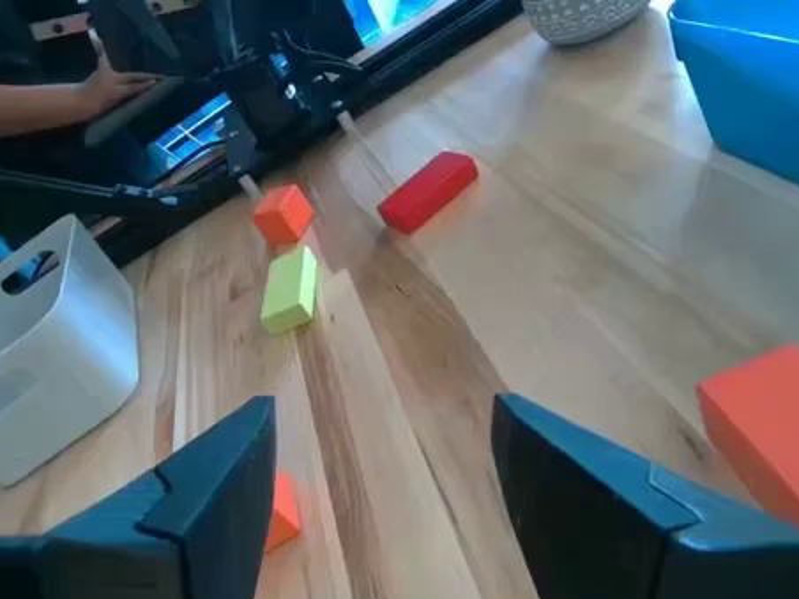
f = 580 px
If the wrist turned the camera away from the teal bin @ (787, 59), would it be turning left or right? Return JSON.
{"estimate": "left"}
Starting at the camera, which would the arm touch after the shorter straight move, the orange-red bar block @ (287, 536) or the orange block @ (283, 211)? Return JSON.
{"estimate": "the orange-red bar block"}
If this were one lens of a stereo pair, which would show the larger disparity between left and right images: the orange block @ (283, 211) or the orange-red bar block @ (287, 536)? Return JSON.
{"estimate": "the orange-red bar block"}
